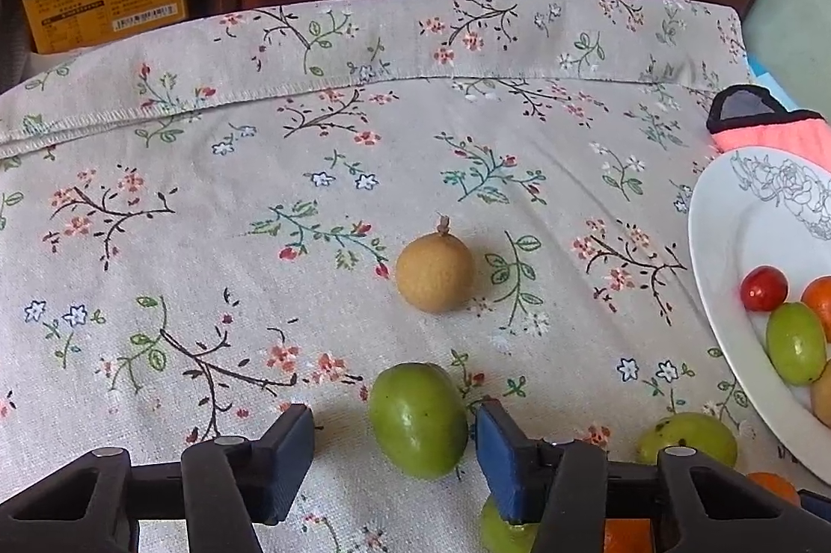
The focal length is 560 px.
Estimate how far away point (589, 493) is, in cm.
8.2
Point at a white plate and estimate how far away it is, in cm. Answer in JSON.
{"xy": [762, 206], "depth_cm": 24.9}
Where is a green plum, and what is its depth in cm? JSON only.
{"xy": [699, 432], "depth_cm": 16.0}
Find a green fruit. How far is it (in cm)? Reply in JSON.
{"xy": [417, 408], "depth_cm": 15.1}
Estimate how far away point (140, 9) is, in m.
0.364
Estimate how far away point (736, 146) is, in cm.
27.9
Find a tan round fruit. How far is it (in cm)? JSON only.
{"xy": [434, 270], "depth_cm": 18.2}
